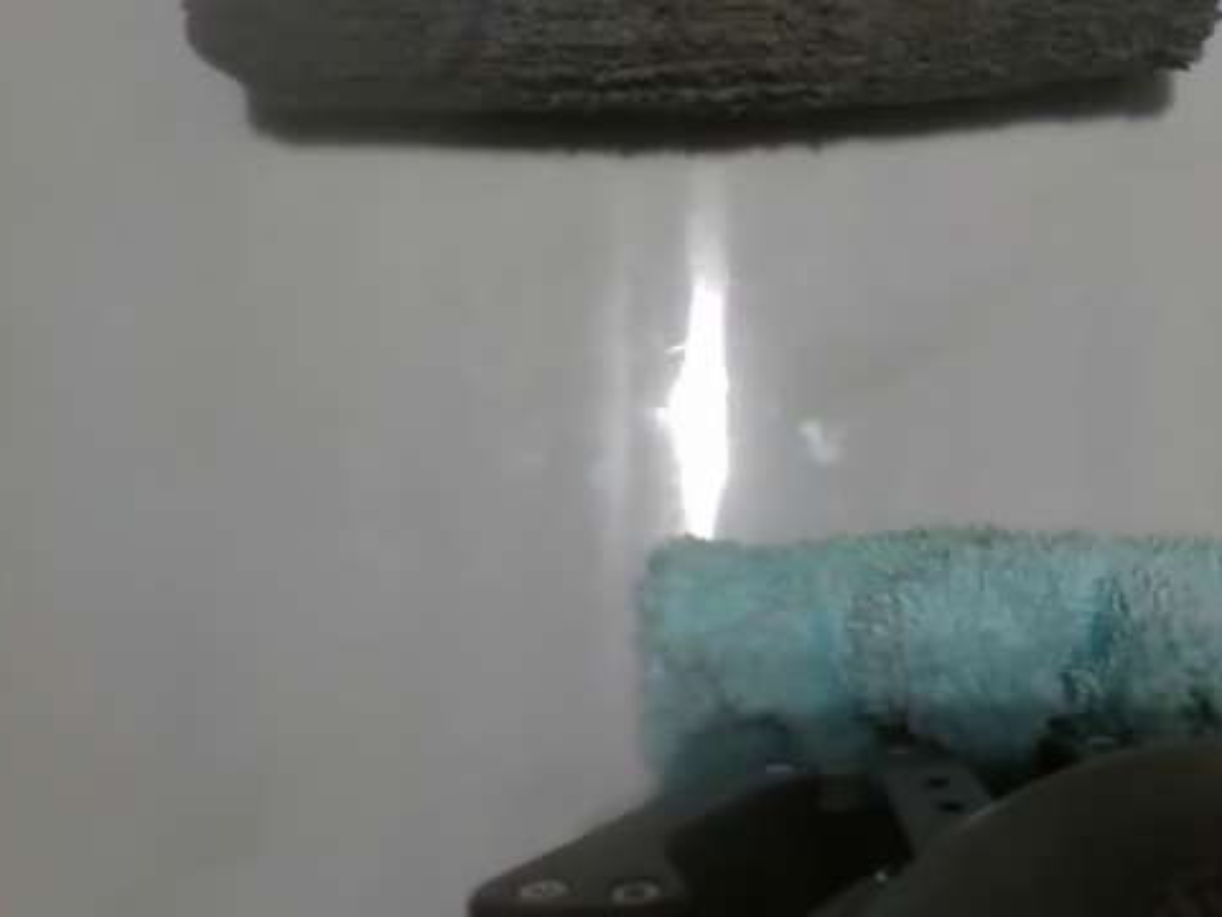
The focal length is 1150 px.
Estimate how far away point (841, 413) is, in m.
0.23
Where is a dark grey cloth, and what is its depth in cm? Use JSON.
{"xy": [467, 54], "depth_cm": 20.8}
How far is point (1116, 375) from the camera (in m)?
0.24
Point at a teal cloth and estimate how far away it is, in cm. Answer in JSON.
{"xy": [996, 640], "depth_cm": 15.7}
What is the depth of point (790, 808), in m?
0.13
